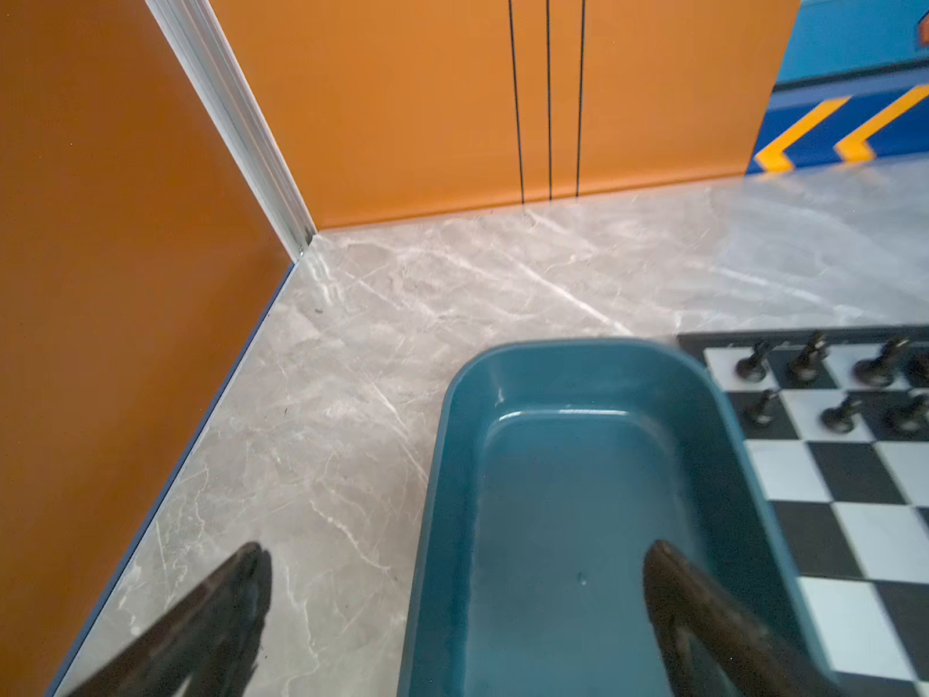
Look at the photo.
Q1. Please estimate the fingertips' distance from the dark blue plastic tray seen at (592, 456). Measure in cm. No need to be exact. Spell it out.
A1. twenty-one centimetres

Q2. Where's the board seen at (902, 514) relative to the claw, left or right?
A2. right

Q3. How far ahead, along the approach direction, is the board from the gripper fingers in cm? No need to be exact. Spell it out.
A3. eight centimetres

